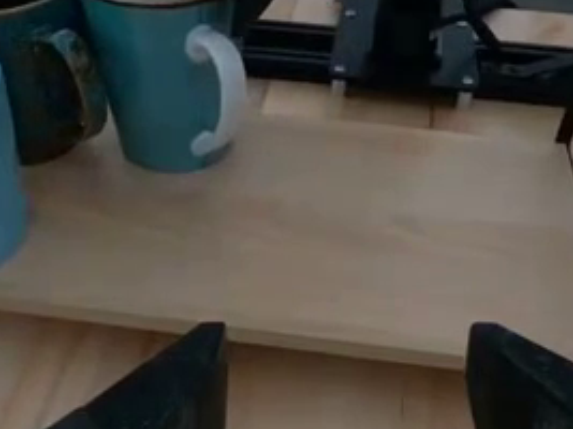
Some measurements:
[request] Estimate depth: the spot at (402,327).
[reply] 355 mm
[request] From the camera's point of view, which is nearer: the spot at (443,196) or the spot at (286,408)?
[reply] the spot at (286,408)
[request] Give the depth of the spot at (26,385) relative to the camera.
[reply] 378 mm
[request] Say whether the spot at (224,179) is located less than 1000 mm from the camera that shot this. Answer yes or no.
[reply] yes
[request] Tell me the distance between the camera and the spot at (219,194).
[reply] 432 mm
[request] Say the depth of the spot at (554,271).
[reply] 386 mm
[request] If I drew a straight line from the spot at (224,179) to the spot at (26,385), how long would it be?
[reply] 168 mm
